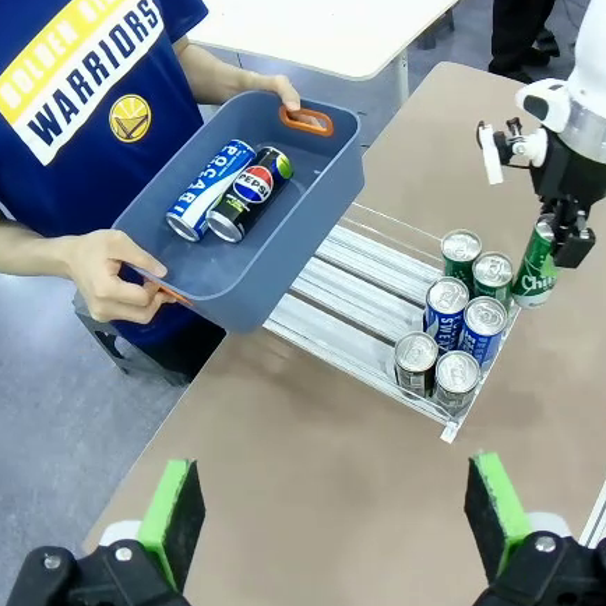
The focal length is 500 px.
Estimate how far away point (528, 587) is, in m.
0.081
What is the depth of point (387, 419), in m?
0.681
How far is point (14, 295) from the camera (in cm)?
205.6
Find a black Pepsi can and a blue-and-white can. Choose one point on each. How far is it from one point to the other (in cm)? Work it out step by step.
Black Pepsi can: pixel (252, 193), depth ≈ 56.4 cm
Blue-and-white can: pixel (205, 189), depth ≈ 57.4 cm
Gap in the image plane ≈ 5.9 cm
Depth gap = 57.4 - 56.4 = 1.0 cm
Straight-line distance = √(gap in the image plane² + depth gap²) = √(5.9² + 1.0²) = 6.0 cm
